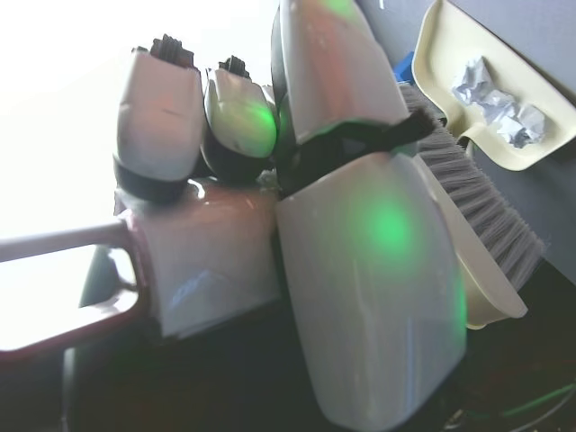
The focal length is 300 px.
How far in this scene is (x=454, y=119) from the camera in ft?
1.317

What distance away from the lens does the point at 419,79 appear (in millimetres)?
389
